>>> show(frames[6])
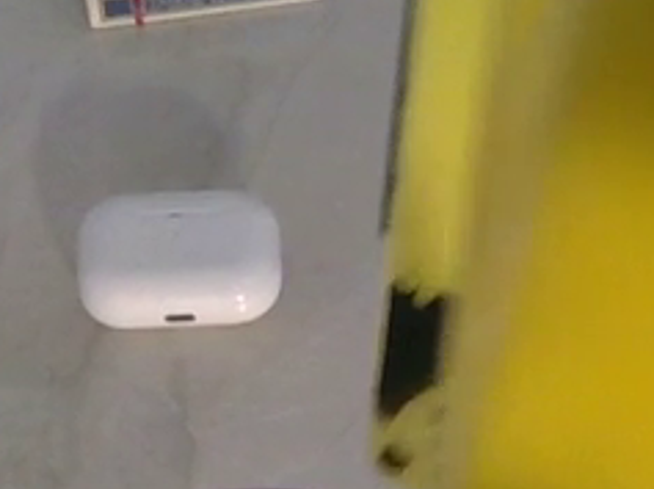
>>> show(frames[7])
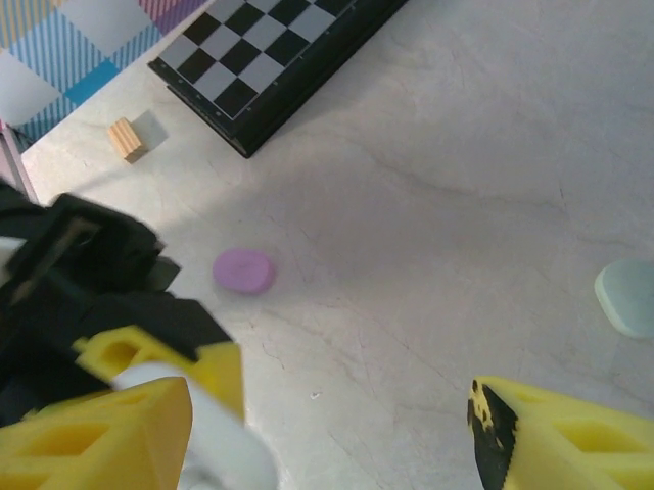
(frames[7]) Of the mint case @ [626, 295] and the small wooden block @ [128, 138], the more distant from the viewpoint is the small wooden block.
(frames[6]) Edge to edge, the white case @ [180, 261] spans 0.057 m.
